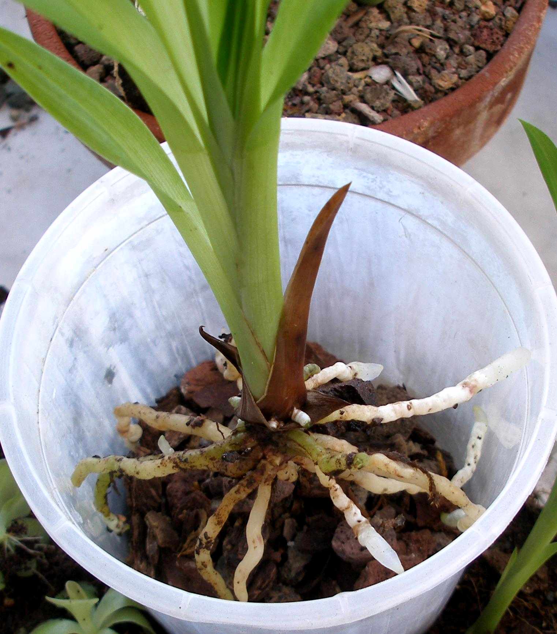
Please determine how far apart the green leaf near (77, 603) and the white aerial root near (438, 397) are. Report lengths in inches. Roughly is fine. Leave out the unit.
4
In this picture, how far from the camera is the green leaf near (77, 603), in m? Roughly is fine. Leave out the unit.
0.27
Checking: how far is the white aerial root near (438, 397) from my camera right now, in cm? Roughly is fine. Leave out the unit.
24
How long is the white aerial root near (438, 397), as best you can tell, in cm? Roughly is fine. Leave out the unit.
5
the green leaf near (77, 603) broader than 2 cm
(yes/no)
No.
